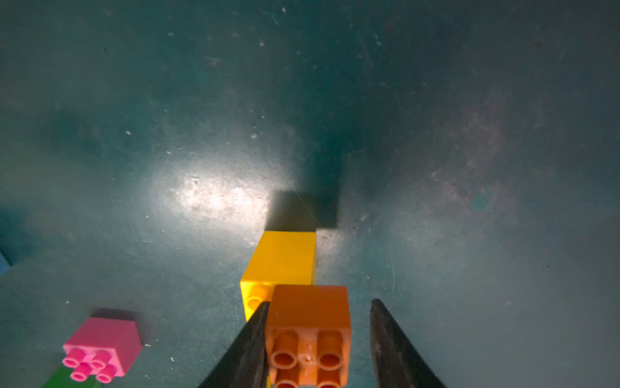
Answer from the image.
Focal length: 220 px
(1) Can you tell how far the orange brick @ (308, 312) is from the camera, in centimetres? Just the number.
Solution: 7.6
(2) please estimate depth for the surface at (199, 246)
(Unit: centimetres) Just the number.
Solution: 13.8
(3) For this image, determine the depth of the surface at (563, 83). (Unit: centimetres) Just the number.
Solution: 10.1
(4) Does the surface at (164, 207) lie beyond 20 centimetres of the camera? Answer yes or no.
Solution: No
